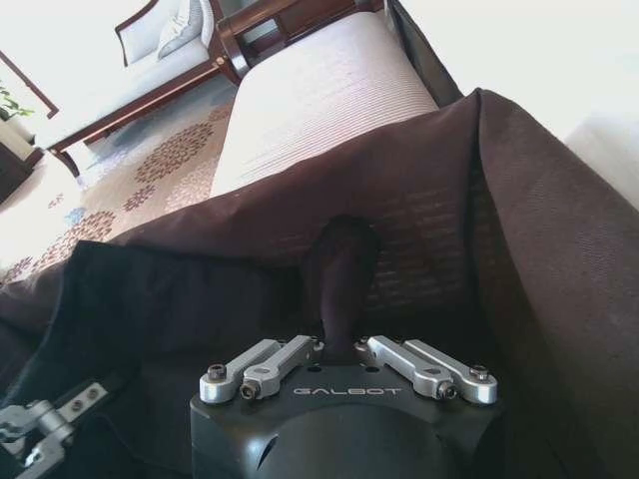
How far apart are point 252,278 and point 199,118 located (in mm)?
2595

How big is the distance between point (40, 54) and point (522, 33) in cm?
380.2

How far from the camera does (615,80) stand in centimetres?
20.7

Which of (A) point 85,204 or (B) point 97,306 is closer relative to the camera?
(B) point 97,306

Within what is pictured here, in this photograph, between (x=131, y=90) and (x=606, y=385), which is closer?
(x=606, y=385)

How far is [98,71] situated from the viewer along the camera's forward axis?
3142 mm

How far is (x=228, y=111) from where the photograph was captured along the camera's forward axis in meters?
2.470

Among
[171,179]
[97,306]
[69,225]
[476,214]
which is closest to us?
[476,214]

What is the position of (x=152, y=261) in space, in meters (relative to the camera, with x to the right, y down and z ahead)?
(-0.122, 0.014, 0.294)

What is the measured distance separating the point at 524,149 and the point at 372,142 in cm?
8.2

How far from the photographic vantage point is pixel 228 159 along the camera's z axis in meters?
0.881

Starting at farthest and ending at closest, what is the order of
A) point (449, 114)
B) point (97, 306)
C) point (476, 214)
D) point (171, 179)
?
1. point (171, 179)
2. point (97, 306)
3. point (476, 214)
4. point (449, 114)

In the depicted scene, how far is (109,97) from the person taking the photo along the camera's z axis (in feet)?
8.569

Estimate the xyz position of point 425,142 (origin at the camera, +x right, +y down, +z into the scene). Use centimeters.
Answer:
(6.2, -5.6, 22.0)

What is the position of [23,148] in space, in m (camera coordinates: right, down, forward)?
(-2.856, -0.929, 3.814)

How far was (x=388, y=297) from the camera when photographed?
0.302 meters

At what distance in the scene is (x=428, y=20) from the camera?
18.09 inches

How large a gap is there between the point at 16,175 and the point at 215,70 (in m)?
2.389

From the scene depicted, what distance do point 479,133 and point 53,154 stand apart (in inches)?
130.90

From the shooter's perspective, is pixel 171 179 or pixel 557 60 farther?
pixel 171 179

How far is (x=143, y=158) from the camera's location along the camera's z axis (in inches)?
102.09

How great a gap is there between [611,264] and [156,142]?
9.604ft

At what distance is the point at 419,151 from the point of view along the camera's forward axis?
222 mm
